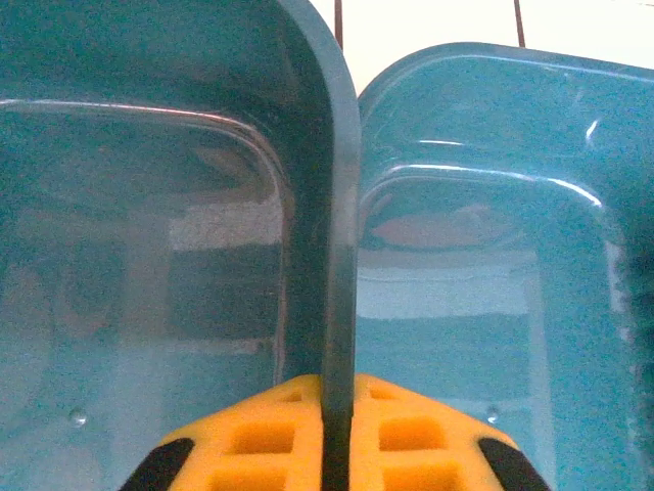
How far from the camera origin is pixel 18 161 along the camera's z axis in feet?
0.50

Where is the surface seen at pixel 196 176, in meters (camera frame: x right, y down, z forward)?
(-0.051, -0.029, 0.162)

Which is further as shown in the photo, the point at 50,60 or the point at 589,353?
the point at 589,353

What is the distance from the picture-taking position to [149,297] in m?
0.15

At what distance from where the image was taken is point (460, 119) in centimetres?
15.4

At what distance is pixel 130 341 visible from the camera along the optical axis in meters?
0.15

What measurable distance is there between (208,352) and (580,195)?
0.18 meters

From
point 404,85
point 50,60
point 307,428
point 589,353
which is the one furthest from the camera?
point 589,353

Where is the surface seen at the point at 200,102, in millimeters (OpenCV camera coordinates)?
(-49, -57, 160)

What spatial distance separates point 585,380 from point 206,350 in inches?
6.37

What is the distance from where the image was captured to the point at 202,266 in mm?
157

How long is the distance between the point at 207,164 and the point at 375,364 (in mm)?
104

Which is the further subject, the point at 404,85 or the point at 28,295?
the point at 28,295

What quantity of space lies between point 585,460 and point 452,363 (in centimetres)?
7.2

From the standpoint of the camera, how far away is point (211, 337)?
6.01 inches

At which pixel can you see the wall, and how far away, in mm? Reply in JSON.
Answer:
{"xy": [342, 257], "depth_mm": 84}

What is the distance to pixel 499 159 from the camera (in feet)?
0.59

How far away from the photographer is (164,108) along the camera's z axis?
0.532 feet
